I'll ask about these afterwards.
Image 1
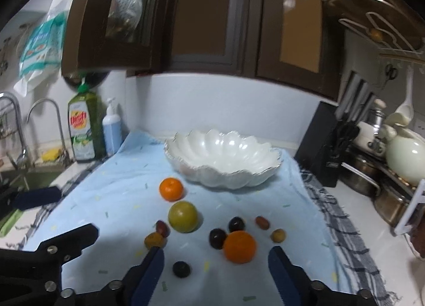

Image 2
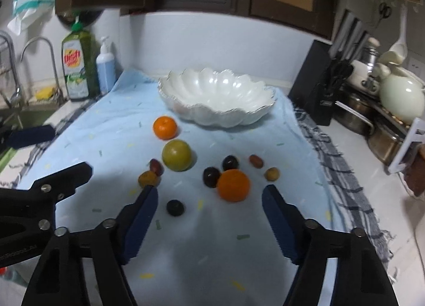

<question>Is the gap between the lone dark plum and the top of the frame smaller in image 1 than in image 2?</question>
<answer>no</answer>
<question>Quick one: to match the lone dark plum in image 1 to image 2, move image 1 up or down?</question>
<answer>up</answer>
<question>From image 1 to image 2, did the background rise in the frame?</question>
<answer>yes</answer>
